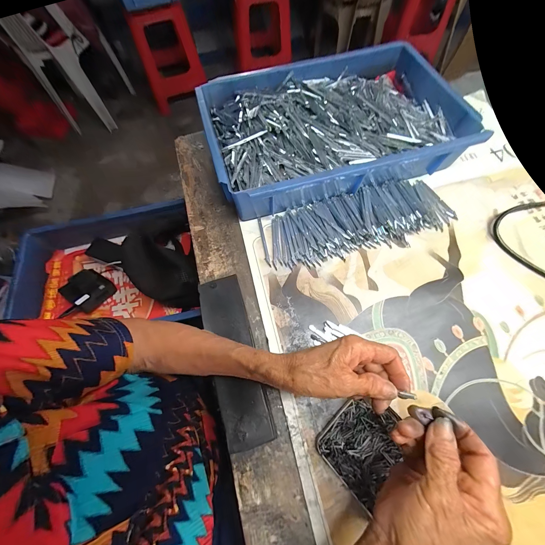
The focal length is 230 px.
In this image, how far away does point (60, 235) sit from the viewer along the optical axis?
56.4 centimetres

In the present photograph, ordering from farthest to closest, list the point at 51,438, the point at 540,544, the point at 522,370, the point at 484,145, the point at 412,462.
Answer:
1. the point at 484,145
2. the point at 522,370
3. the point at 540,544
4. the point at 412,462
5. the point at 51,438

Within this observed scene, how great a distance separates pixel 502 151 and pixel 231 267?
0.564 metres

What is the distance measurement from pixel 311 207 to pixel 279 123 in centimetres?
16.9

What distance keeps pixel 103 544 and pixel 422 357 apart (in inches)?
14.07

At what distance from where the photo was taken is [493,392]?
0.939 feet

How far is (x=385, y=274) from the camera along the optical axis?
1.148 feet

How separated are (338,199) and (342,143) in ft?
0.375

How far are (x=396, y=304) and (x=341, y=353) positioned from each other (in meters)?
0.170

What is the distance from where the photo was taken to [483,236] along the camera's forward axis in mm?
371

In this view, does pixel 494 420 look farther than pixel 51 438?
Yes

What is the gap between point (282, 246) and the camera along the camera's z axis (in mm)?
371

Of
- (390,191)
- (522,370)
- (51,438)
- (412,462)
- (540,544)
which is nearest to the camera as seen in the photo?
(51,438)

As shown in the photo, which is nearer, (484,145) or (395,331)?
(395,331)

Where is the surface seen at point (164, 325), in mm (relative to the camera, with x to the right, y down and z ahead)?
(-136, 67, 289)

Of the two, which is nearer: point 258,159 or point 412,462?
point 412,462

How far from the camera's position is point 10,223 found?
1266 mm

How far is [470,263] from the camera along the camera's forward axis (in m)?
0.352

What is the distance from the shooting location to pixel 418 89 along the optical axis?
0.452m

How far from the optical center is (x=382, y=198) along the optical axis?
38.6 centimetres

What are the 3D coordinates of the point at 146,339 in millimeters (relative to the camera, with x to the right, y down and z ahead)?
(-152, 81, 276)

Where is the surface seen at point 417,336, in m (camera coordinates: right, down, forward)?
(0.200, 0.089, 0.316)

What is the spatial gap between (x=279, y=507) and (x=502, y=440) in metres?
0.269
